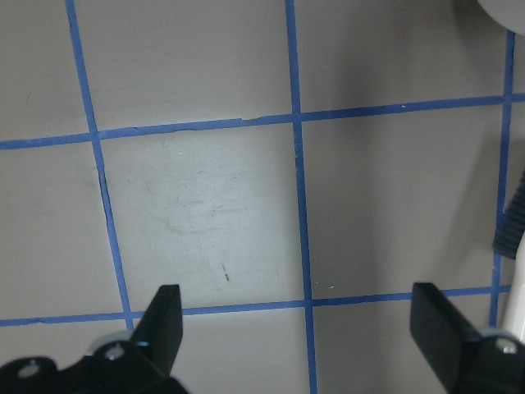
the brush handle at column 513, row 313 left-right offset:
0.265 m to the right
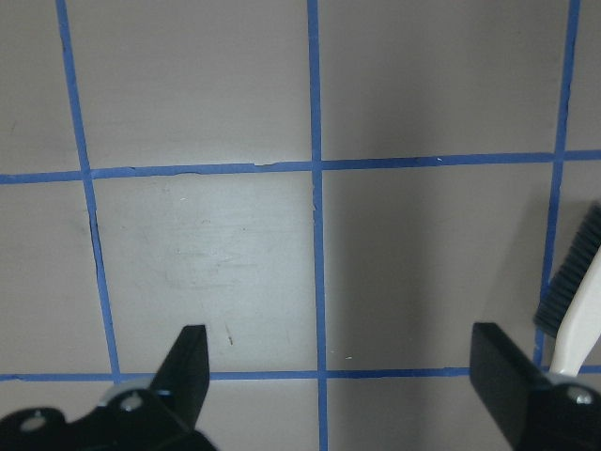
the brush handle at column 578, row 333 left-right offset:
0.241 m to the right
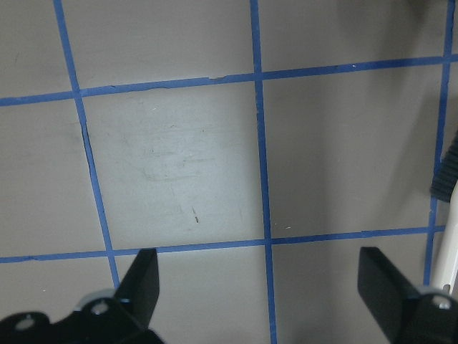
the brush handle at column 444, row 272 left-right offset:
0.284 m to the right
